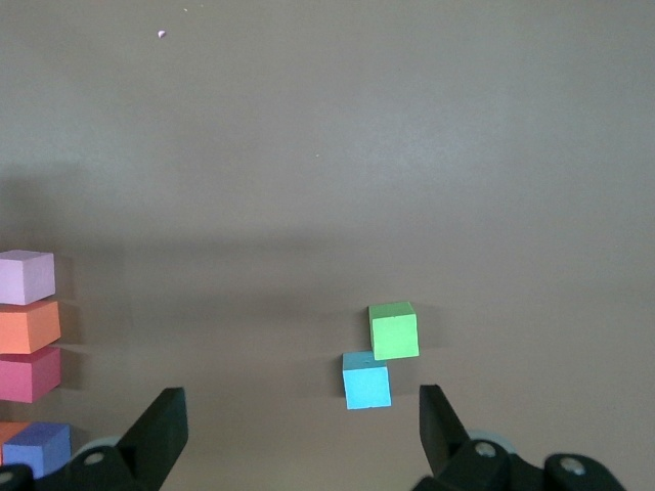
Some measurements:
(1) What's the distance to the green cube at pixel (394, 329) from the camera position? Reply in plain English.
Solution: The camera is separated from the green cube at pixel (394, 329) by 20.8 inches.
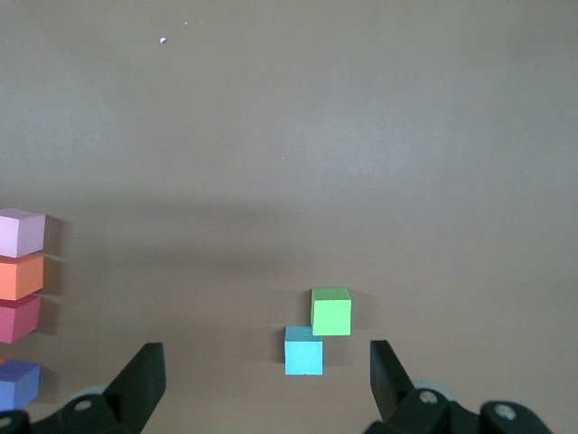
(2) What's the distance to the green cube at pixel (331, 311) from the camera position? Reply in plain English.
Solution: The camera is separated from the green cube at pixel (331, 311) by 21.8 inches.
